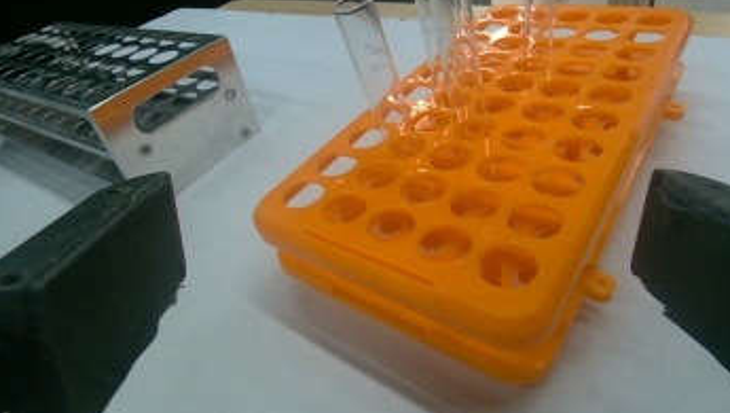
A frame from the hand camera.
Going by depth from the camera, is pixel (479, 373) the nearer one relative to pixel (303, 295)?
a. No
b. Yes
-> b
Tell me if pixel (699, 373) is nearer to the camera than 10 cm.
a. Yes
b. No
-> b
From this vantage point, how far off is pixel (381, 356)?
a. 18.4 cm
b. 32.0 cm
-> a
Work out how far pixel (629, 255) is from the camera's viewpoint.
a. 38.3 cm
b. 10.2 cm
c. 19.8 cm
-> c
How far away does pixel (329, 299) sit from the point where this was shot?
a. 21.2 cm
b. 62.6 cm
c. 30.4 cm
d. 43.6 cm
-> a
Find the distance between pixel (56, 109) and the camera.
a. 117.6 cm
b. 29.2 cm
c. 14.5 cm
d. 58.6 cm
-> b
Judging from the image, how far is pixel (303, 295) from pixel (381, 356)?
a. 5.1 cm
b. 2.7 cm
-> a
